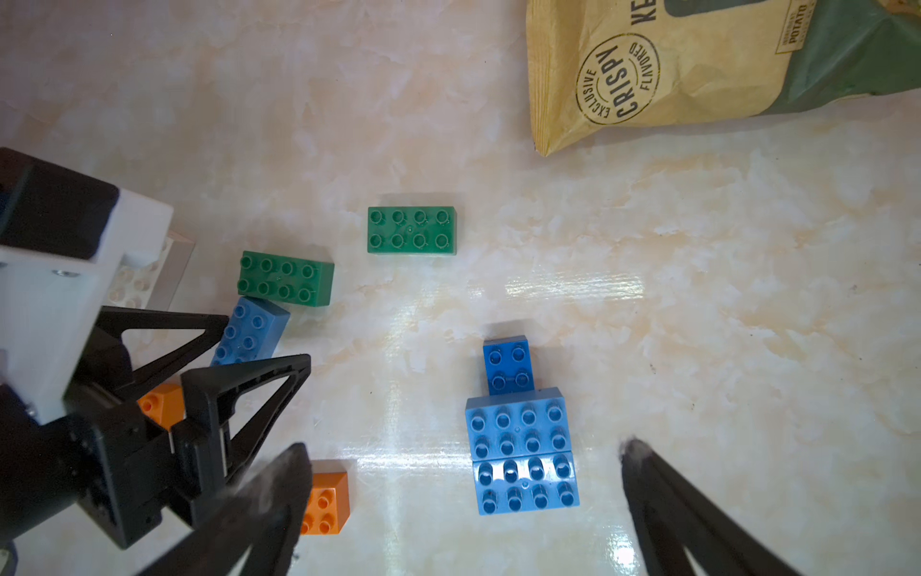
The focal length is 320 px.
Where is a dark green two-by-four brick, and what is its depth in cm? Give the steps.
Pixel: (279, 279)
Endpoints: (240, 273), (331, 286)
Size in pixels = sqrt((331 - 240)^2 + (286 - 273)^2) = 92 px
Real size: about 6.7 cm
Depth = focal length * real size / size in pixels = 320 * 6.7 / 92 = 23.3 cm
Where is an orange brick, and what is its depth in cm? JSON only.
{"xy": [327, 505], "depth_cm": 23.1}
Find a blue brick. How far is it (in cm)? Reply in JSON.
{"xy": [257, 322], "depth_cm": 23.0}
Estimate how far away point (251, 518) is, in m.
0.073
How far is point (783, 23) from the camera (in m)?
0.171
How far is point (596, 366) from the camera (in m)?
0.239
